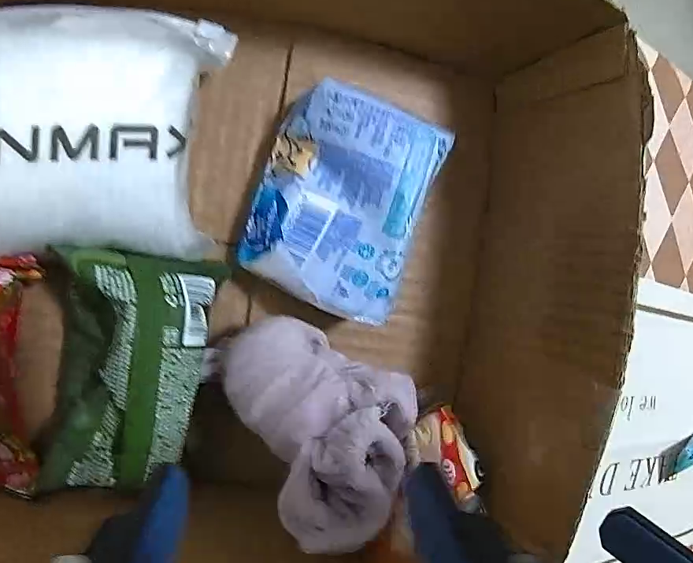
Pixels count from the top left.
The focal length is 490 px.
### Check which of the pale blue tissue pack and the spot at (x=182, y=385) is farther from the camera.
The pale blue tissue pack.

### Locate the crumpled lilac knitted cloth and estimate the distance from the camera (centimetres).
(x=330, y=424), 15.3 cm

### Locate a green foil packet and estimate the distance from the camera (centimetres).
(x=125, y=370), 16.1 cm

### distance from the open brown cardboard box at (x=549, y=250) to the spot at (x=213, y=231)?
About 15.7 cm.

### So how far is the spot at (x=423, y=383) from the spot at (x=216, y=362)?
About 11.5 cm.

